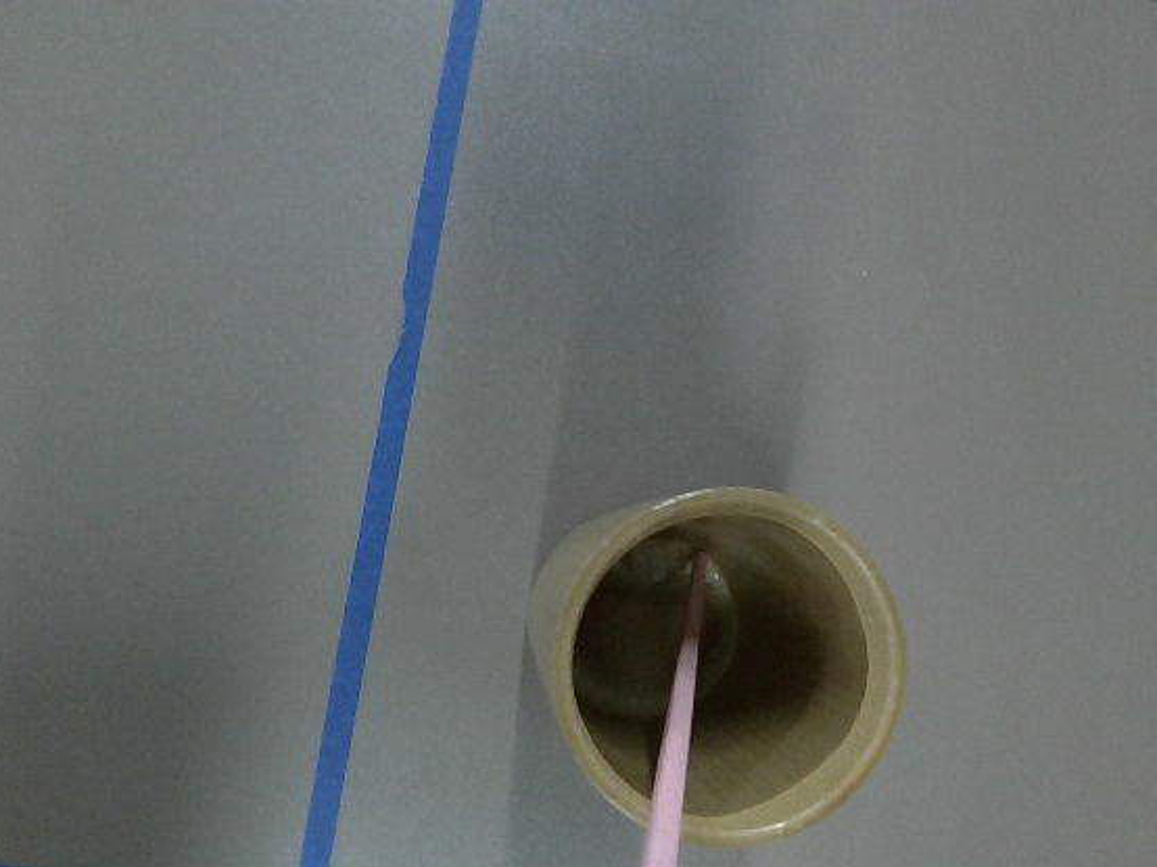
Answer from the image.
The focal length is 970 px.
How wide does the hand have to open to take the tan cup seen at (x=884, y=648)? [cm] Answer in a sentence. Edge to edge, the tan cup seen at (x=884, y=648) spans 8.2 cm.
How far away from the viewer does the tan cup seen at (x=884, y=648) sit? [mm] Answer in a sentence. The distance from the camera to the tan cup seen at (x=884, y=648) is 225 mm.
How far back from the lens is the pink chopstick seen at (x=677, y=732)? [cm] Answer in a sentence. The distance from the camera to the pink chopstick seen at (x=677, y=732) is 23.4 cm.
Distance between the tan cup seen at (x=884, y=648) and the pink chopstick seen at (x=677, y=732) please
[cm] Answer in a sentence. As the crow flies, the tan cup seen at (x=884, y=648) to the pink chopstick seen at (x=677, y=732) is 5.3 cm.
